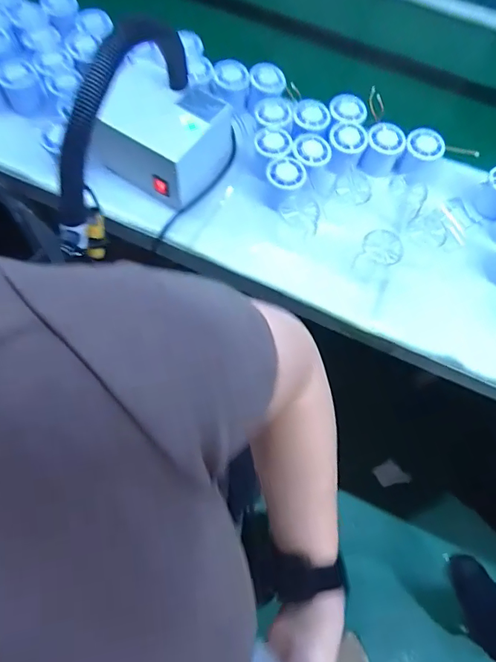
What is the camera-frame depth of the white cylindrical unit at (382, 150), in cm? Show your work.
Edge pixels: (392, 123), (374, 177)
True size parallel to the image plane: about 8.7 cm
Size in pixels = sqrt((392 - 374)^2 + (177 - 123)^2) = 57 px
Focal length: about 460 px
Distance = focal length * true size / size in pixels = 460 * 8.7 / 57 = 70.2 cm
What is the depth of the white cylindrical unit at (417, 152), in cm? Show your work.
Edge pixels: (430, 128), (410, 177)
True size parallel to the image plane: about 8.0 cm
Size in pixels = sqrt((430 - 410)^2 + (177 - 128)^2) = 53 px
Distance = focal length * true size / size in pixels = 460 * 8.0 / 53 = 69.4 cm
